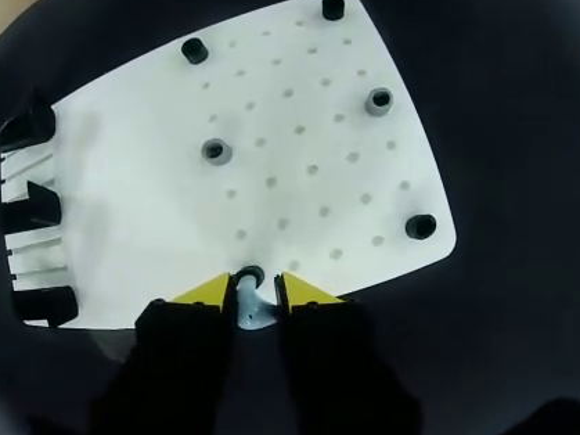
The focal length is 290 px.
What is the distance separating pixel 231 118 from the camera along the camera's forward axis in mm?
139

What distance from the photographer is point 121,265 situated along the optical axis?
144mm

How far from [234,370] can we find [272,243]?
0.076 meters

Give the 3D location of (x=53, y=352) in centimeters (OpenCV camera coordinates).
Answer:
(-17.7, 11.6, 15.4)

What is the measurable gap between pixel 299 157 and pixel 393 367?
0.122 meters

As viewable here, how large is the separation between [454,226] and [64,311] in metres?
0.219

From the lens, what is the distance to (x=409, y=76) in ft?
0.444

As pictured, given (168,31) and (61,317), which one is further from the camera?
(168,31)

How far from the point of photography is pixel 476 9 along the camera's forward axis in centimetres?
13.0

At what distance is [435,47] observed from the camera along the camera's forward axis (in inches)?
5.27

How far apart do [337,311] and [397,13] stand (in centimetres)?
16.4

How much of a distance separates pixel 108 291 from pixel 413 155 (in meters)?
0.181

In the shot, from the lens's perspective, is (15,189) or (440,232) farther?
(15,189)

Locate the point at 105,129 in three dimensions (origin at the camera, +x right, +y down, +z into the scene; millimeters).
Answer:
(-111, -50, 145)

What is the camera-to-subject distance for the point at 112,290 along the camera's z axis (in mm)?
144

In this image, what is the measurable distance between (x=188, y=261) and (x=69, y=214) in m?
0.090

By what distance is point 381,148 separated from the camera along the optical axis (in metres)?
0.133

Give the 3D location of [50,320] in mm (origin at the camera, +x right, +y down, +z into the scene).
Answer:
(-127, 64, 114)

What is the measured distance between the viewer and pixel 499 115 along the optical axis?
13.1cm

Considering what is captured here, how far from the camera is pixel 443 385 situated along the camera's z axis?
0.438ft
